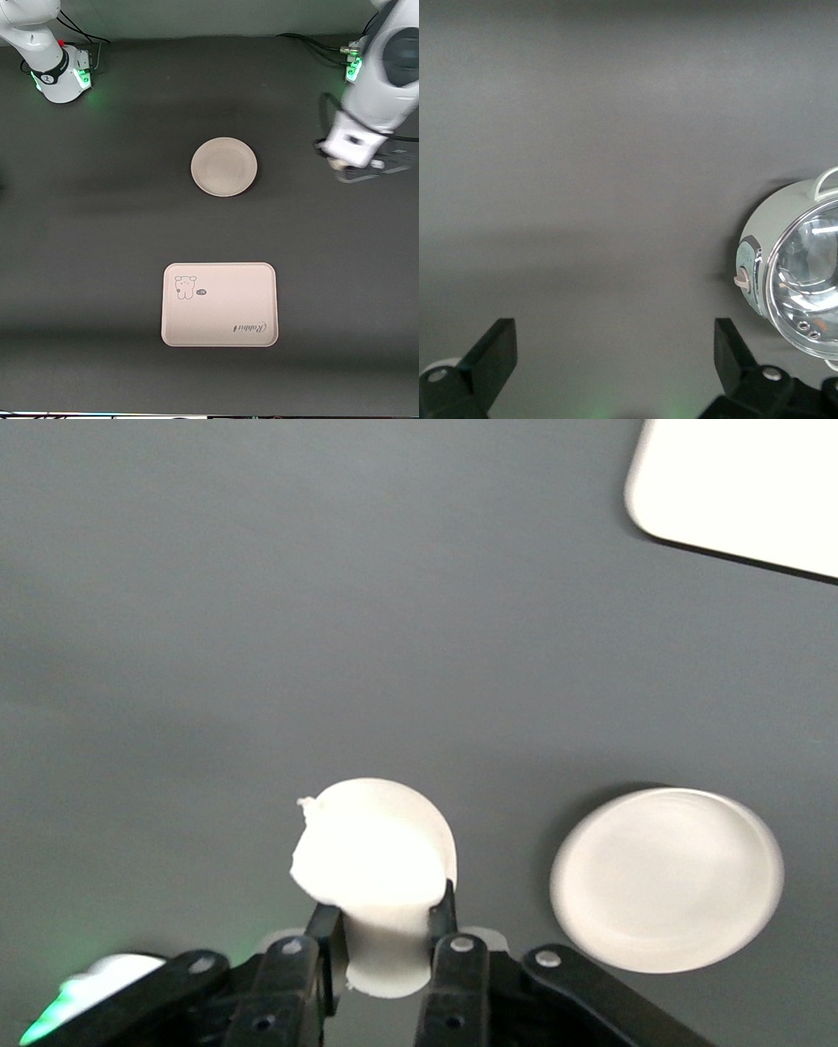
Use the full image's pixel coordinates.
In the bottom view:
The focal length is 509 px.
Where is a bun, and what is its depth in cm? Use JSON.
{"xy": [373, 857], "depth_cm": 14.2}
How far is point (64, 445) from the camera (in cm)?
43.9
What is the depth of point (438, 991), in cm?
9.6
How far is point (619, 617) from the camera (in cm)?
43.2
